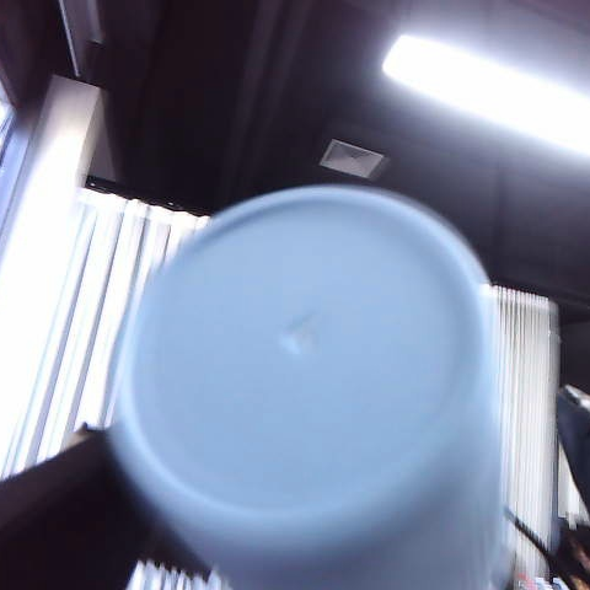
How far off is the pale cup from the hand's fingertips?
Around 50 millimeters to the pale cup.
